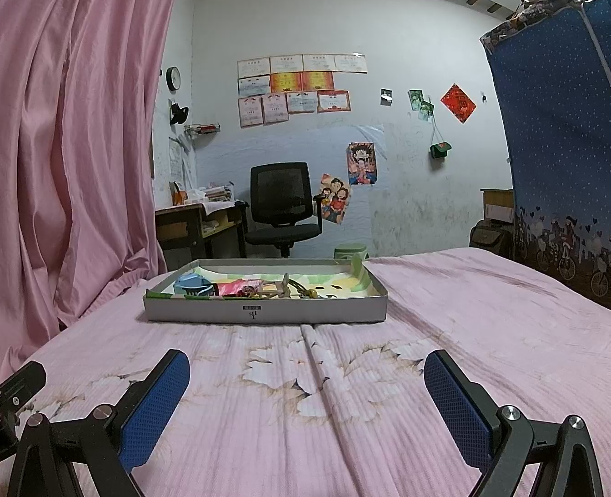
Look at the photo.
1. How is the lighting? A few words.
Fairly even but slightly dim
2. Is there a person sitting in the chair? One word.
No
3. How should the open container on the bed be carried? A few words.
Keep it level, holding both sides
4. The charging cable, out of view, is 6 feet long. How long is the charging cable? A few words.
6 feet
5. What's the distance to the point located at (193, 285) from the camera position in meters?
approx. 0.405 m
